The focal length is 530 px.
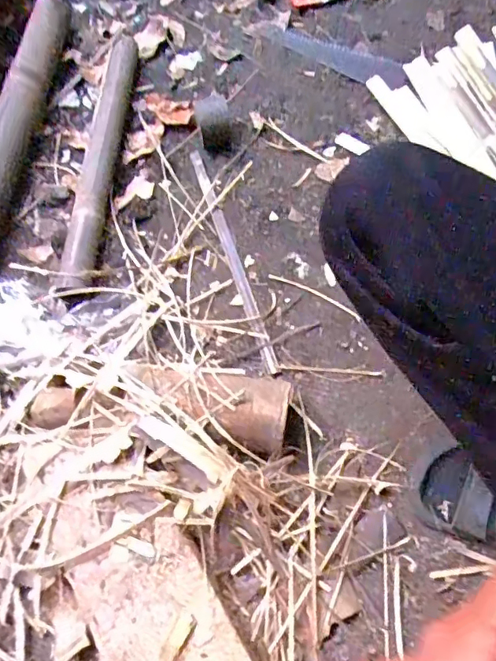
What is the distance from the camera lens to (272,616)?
54.2 centimetres

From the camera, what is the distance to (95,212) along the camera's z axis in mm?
750

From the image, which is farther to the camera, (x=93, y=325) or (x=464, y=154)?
(x=464, y=154)

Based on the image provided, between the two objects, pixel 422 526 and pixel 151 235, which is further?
pixel 151 235

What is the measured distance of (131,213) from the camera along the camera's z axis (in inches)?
31.07

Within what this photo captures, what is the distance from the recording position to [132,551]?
0.53m

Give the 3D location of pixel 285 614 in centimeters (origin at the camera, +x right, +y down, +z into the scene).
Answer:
(3.8, 28.9, 53.8)

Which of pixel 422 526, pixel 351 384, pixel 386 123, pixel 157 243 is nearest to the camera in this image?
pixel 422 526

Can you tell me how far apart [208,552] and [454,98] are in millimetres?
719

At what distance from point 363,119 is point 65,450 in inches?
26.46

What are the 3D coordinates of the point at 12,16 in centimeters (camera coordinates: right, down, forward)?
(-45.3, -60.5, 101.8)

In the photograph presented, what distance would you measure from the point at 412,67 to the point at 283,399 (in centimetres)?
60.9

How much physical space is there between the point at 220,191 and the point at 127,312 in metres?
0.24

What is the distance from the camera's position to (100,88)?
2.918 feet

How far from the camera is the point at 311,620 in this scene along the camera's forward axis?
531mm

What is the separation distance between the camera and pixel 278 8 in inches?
38.19

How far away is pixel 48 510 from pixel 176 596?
161 millimetres

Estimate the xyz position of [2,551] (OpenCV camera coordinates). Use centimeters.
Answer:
(-26.6, 23.9, 57.2)

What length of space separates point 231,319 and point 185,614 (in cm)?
34.4

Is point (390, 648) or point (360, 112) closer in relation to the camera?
point (390, 648)

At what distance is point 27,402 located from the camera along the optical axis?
0.62 m

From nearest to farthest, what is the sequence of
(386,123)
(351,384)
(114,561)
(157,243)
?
(114,561)
(351,384)
(157,243)
(386,123)

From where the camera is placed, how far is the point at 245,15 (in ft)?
3.21
